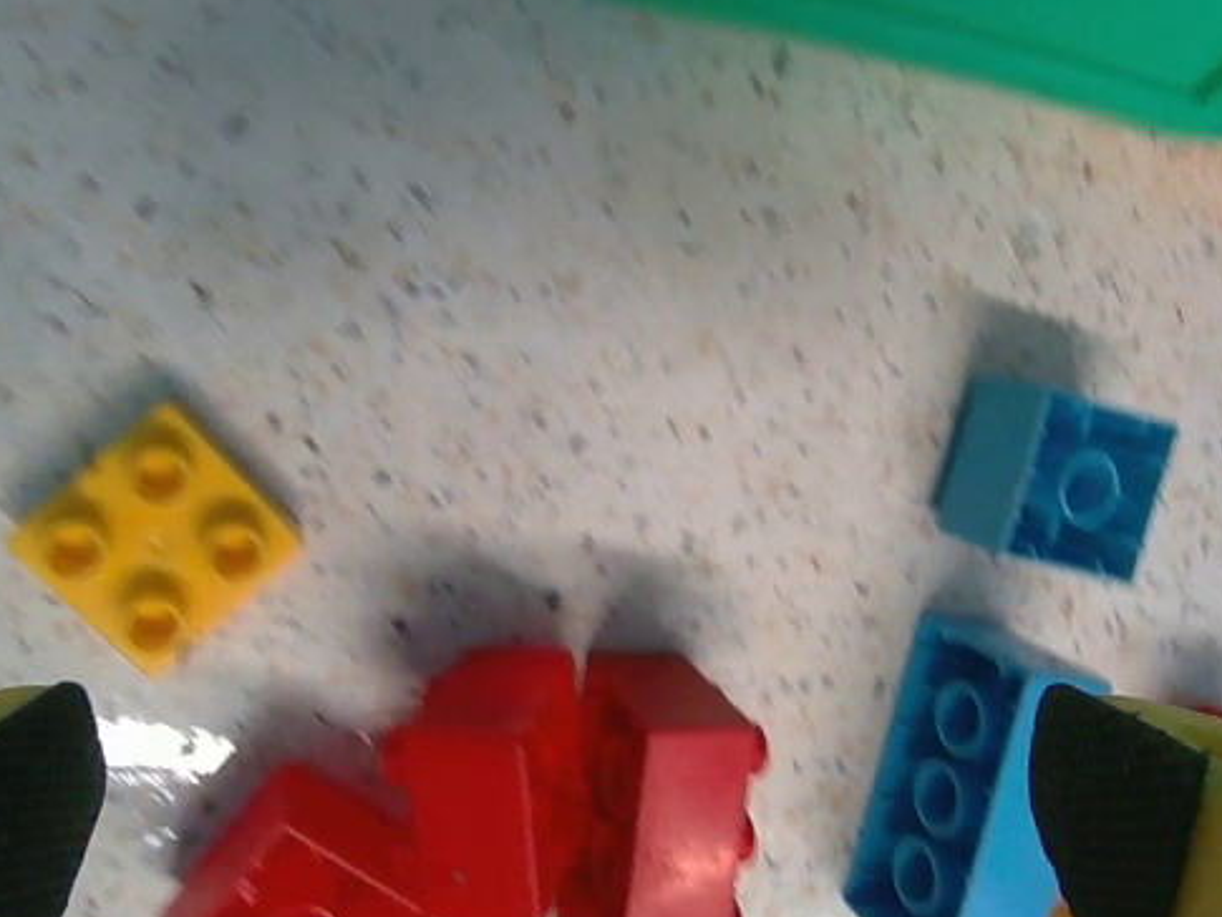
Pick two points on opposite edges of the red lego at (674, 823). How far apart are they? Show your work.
Real size ≈ 2.6 cm
Edges: (594, 816), (752, 831)
Size in the image = sqrt((752 - 594)^2 + (831 - 816)^2) = 159 px
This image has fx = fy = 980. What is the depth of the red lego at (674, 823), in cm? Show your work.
Depth = focal length * real size / size in the image = 980 * 2.6 / 159 = 16.0 cm
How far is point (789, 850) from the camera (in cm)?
19.8
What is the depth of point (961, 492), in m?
0.187
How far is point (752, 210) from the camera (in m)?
0.178
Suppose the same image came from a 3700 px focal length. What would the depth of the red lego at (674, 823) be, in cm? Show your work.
Depth = focal length * real size / size in the image = 3700 * 2.6 / 159 = 60.5 cm
